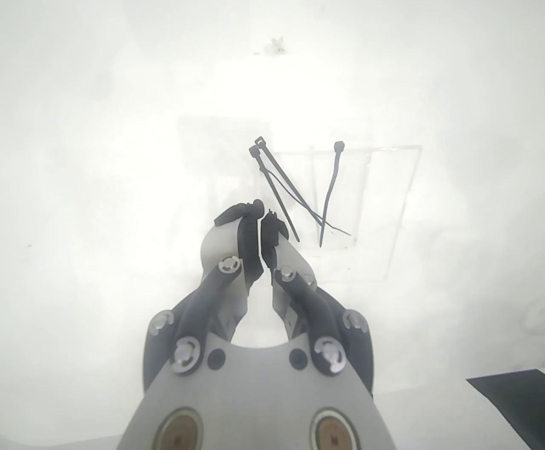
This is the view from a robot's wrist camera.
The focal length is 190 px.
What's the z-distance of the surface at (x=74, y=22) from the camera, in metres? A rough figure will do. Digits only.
0.12
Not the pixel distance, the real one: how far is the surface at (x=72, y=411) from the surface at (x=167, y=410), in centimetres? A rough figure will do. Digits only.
41
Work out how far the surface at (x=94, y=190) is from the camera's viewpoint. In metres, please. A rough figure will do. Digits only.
0.15
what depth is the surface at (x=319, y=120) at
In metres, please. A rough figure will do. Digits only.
0.14
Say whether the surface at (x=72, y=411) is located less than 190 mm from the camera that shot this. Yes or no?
No.
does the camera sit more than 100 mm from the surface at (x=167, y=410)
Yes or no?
No.
